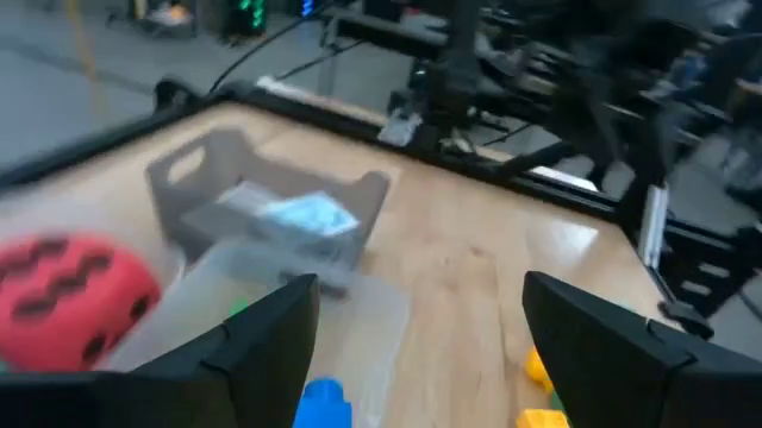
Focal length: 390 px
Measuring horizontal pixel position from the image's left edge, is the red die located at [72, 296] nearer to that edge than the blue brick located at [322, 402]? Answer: yes
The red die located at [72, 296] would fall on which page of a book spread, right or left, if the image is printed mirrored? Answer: right
